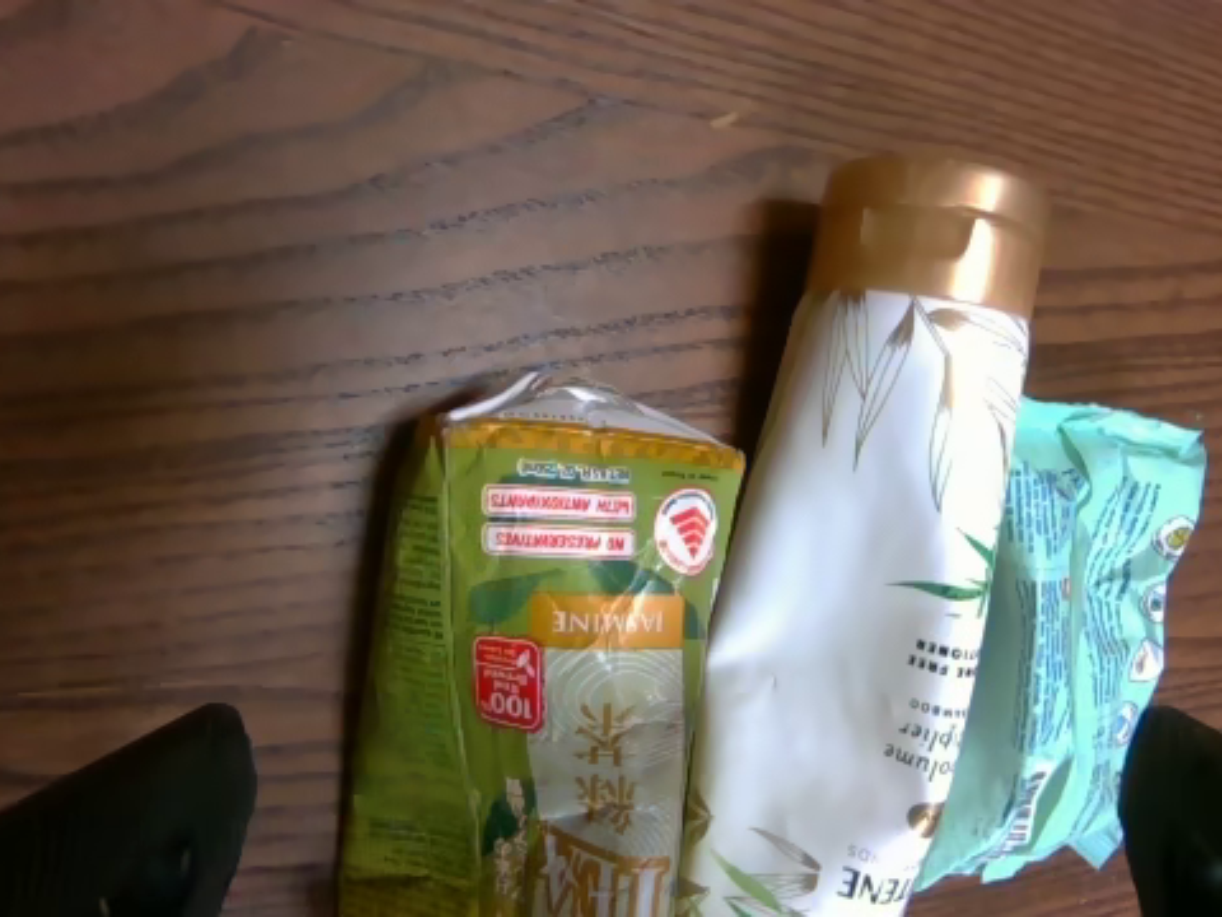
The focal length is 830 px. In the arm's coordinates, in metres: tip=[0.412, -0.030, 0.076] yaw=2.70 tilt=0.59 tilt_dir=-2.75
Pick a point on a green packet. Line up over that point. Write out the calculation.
Green packet: pixel (563, 487)
Where the gripper would land: (564, 666)
Error right in the picture ≈ 0.000 m
Error up in the picture ≈ 0.028 m
Picture right, in the arm's axes = (cos(yaw), sin(yaw)) = (cos(2.70), sin(2.70)) = (-0.904, 0.427)
Picture up, in the arm's axes = (-sin(yaw), cos(yaw)) = (-0.427, -0.904)
Move = error right × picture right + error up × picture up = 0.000 × (-0.904, 0.427) + 0.028 × (-0.427, -0.904) = (-0.012, -0.025) m
New position = tip + move = (0.412, -0.030) + (-0.012, -0.025) = (0.400, -0.055) m
Length of the move = √((-0.012)² + (-0.025)²) = 0.028 m
Lined up to begin with (within 0.02 m)? 0.028 ≥ 0.02, so no
